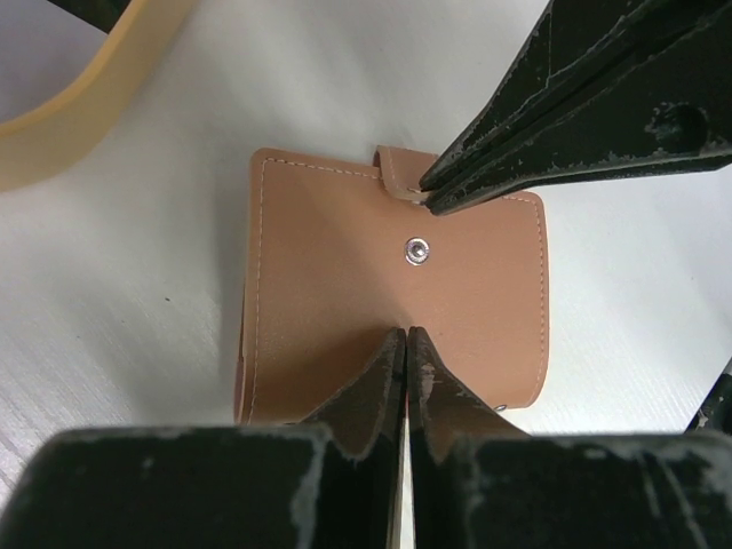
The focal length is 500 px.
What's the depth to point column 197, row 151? 14.9 centimetres
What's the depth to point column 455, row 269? 16.1 centimetres
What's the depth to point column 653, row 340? 22.2 centimetres
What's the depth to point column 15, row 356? 12.7 centimetres
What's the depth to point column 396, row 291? 15.3 centimetres
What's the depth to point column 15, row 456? 12.5 centimetres
